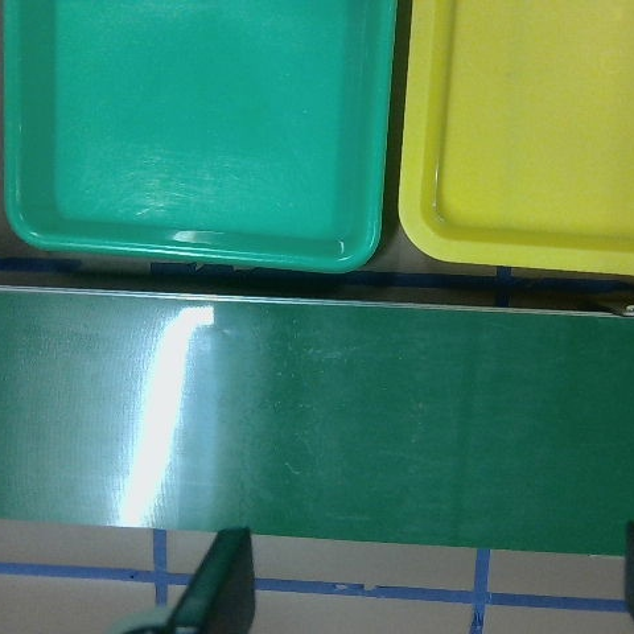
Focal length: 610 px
Could you work out the full three-part move from my fingertips to the yellow tray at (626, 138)? 14.4cm right, 14.8cm up and 26.4cm forward
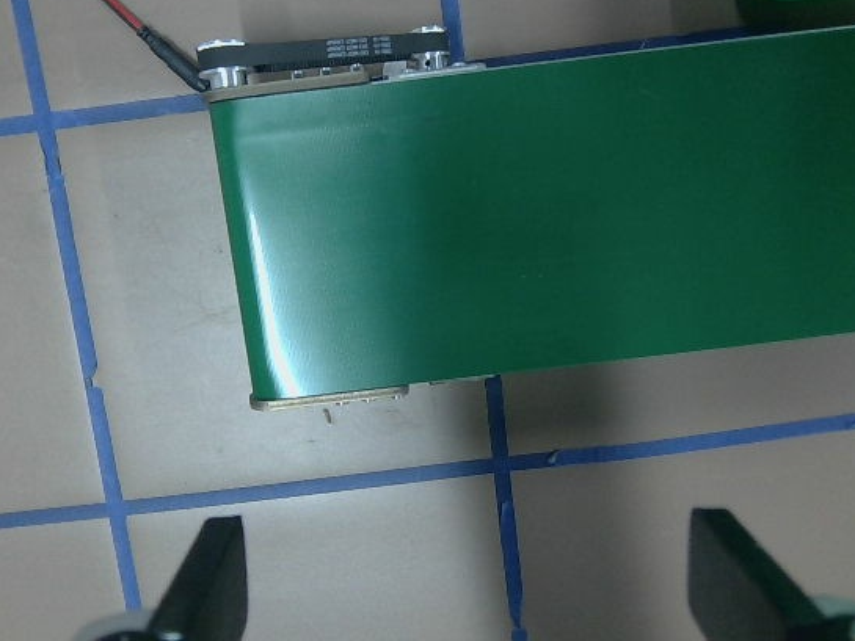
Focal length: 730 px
Could you work out the full three-part move from my fingertips to the black connector at (178, 61)? 14.1cm left, 14.4cm up and 26.5cm forward
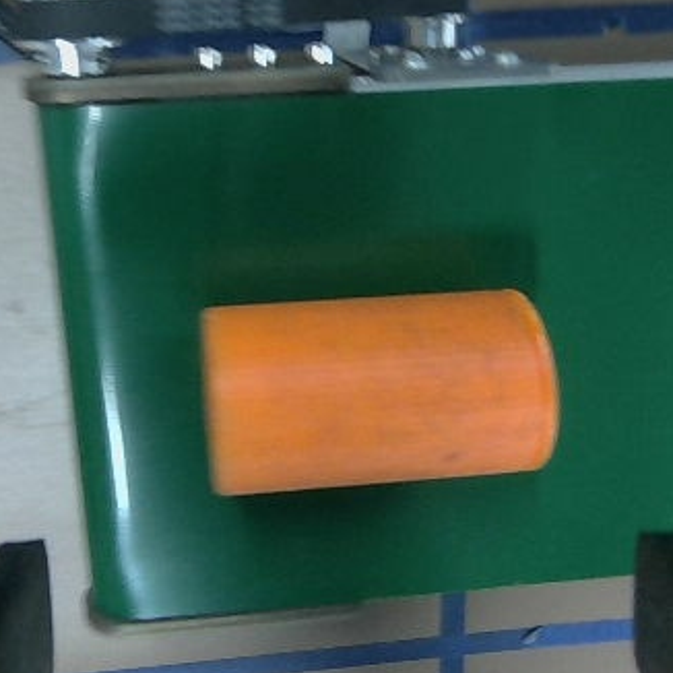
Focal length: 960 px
Could you work out the full three-part move from my fingertips to the orange cylinder? 2.7cm right, 1.0cm up and 6.8cm forward
